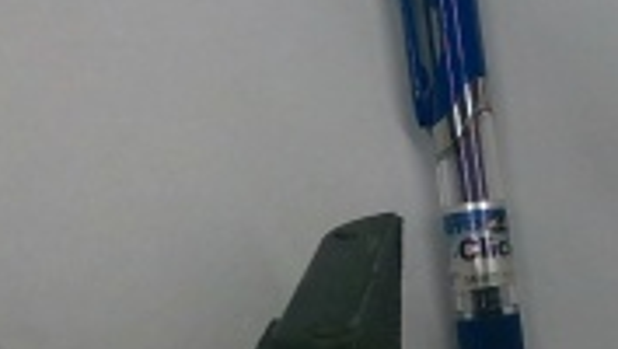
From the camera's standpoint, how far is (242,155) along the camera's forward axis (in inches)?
5.63

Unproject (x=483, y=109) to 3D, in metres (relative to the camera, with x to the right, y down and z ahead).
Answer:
(0.031, -0.012, 0.133)

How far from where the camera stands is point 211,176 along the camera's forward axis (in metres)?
0.143

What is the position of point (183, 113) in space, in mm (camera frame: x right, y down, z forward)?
(-21, -11, 144)

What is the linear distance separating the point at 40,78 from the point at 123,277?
0.038 metres

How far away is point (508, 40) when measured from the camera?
144 millimetres

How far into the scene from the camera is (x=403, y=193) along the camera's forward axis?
0.141 m

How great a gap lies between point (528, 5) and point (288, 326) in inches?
3.80

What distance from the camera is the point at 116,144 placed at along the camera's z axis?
0.144 m

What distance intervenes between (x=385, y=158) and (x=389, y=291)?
0.055 m

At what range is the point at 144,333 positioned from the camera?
0.457 ft

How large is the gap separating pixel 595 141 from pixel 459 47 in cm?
3.4

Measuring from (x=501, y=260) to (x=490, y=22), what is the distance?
47 millimetres

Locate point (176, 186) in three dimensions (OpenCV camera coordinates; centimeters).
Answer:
(-2.2, 0.2, 14.3)

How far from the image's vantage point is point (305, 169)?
0.142 m

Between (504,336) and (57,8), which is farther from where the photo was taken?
(57,8)

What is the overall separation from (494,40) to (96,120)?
0.074 metres

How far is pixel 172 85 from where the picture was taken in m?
0.145

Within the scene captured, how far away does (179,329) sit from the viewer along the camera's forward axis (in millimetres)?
139
